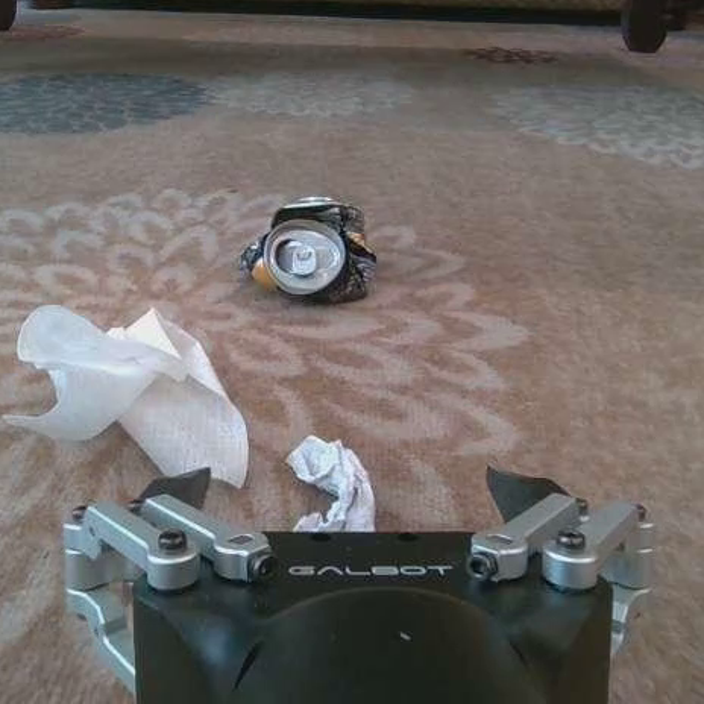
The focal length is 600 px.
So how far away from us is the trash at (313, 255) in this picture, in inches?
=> 15.0
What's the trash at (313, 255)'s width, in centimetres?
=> 7.9
